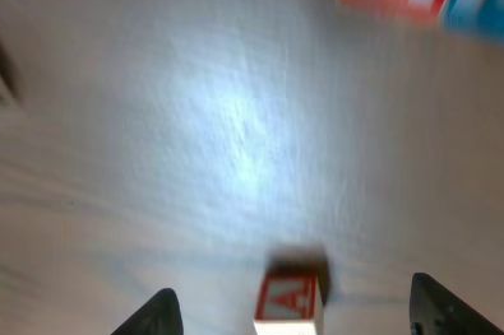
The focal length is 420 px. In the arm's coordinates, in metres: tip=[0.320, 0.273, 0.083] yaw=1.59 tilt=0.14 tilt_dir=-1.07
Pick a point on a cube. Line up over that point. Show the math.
Cube: pixel (290, 302)
Where the gripper would land: (310, 144)
Error right in the image ≈ -0.007 m
Error up in the image ≈ -0.079 m
Image right, in the arm's axes = (cos(yaw), sin(yaw)) = (cos(1.59), sin(1.59)) = (-0.019, 1.000)
Image up, in the arm's axes = (-sin(yaw), cos(yaw)) = (-1.000, -0.019)
Move = error right * image right + error up * image up = -0.007 * (-0.019, 1.000) + (-0.079) * (-1.000, -0.019) = (0.079, -0.005) m
Goal = tip + move = (0.320, 0.273) + (0.079, -0.005) = (0.399, 0.268) m
Distance to move = sqrt(0.079^2 + (-0.005)^2) = 0.079 m
Lined up to begin with (within 0.02 m)? 0.079 >= 0.02, so no
